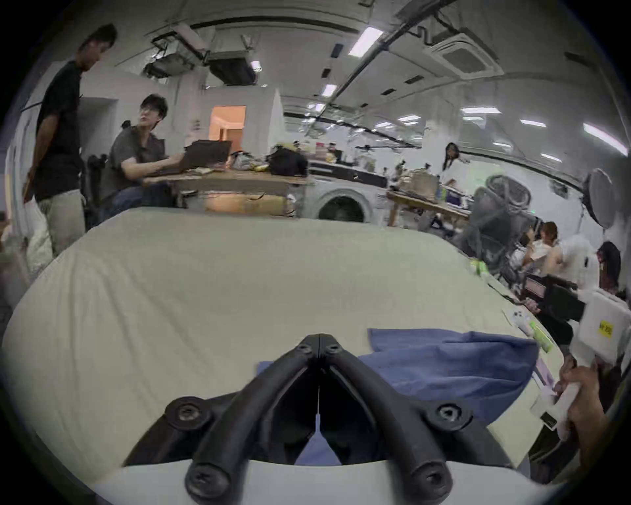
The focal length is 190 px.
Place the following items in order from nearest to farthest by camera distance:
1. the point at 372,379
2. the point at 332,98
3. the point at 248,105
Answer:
the point at 372,379, the point at 248,105, the point at 332,98

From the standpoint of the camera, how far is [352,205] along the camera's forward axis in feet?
4.276

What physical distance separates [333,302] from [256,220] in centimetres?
55.0

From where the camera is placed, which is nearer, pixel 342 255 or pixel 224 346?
pixel 224 346

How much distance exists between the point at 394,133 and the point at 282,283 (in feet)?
29.989

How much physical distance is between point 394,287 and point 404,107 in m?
8.510

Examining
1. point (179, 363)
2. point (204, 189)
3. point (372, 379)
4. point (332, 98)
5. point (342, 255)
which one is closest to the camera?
point (372, 379)

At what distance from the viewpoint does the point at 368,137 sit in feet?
23.079

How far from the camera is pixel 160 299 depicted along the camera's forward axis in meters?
0.296

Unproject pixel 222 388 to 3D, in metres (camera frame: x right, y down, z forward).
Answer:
(-0.131, 0.190, 0.196)

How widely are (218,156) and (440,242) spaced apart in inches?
62.56

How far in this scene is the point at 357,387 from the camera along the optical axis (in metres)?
0.063

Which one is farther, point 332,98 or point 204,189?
point 332,98

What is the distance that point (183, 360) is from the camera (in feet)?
0.696

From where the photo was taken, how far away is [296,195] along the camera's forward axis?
1.231 metres

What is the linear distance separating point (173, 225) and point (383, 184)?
4.203 ft

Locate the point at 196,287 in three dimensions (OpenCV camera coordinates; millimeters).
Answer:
(-265, 76, 359)

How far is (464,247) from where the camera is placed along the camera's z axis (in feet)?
3.493

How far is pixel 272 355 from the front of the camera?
10.49 inches

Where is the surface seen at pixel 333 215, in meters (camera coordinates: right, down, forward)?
(0.126, -0.272, 1.314)

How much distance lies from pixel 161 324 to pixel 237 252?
0.309 m

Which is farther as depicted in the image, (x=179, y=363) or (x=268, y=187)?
(x=268, y=187)

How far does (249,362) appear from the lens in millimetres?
247
